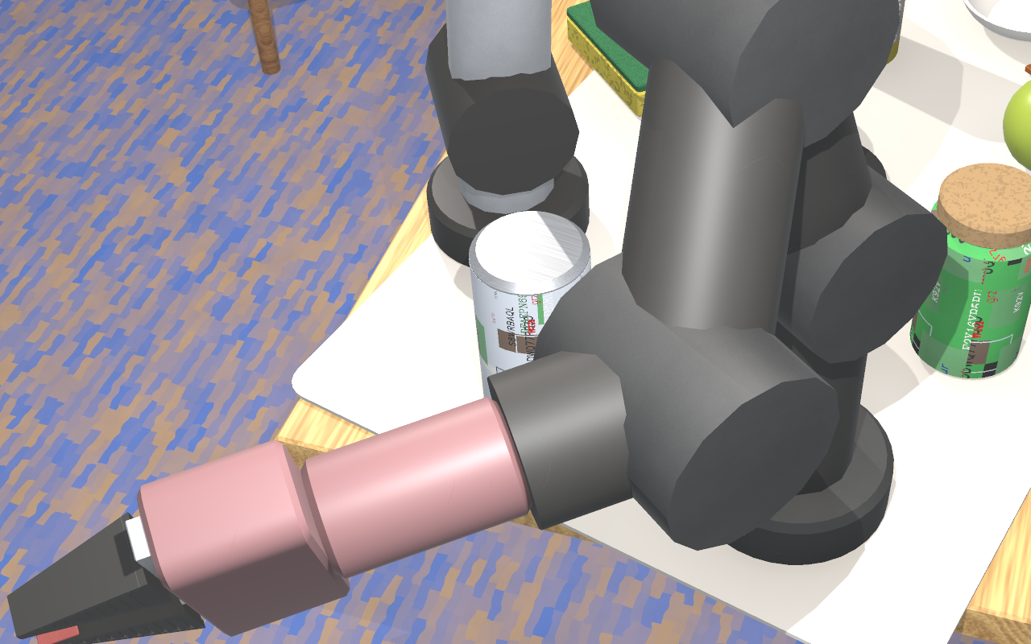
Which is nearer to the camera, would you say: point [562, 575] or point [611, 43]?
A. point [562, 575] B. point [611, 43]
B.
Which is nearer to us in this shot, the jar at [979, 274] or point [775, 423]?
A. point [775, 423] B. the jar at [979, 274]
A.
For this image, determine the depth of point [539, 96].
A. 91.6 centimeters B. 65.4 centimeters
A.
